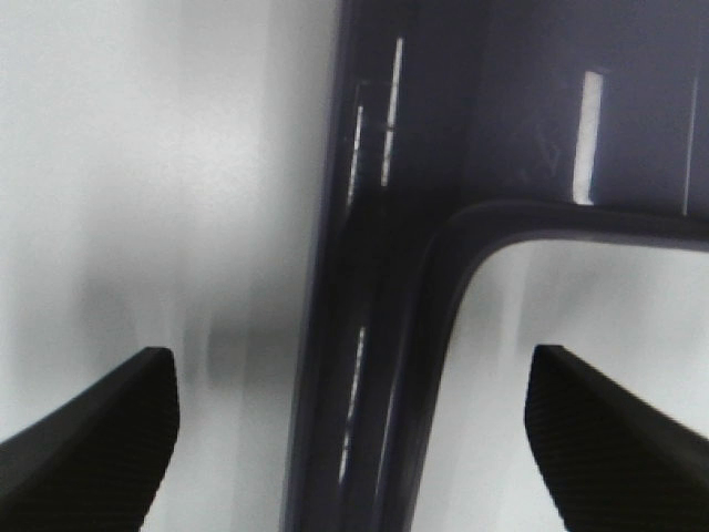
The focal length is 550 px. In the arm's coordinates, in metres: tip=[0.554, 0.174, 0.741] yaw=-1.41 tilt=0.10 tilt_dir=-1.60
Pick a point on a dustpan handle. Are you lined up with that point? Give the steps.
Dustpan handle: pixel (367, 333)
Where the gripper would land: (339, 311)
Gap right in the image ≈ 0.008 m
Gap up in the image ≈ -0.007 m
Image right, in the arm's axes = (cos(yaw), sin(yaw)) = (cos(-1.41), sin(-1.41)) = (0.160, -0.987)
Image up, in the arm's axes = (-sin(yaw), cos(yaw)) = (0.987, 0.160)
Move = gap right × image right + gap up × image up = 0.008 × (0.160, -0.987) + (-0.007) × (0.987, 0.160) = (-0.006, -0.009) m
New position = tip + move = (0.554, 0.174) + (-0.006, -0.009) = (0.548, 0.165) m
Length of the move = √((-0.006)² + (-0.009)²) = 0.011 m
Lined up (within 0.02 m)? 0.011 < 0.02, so yes
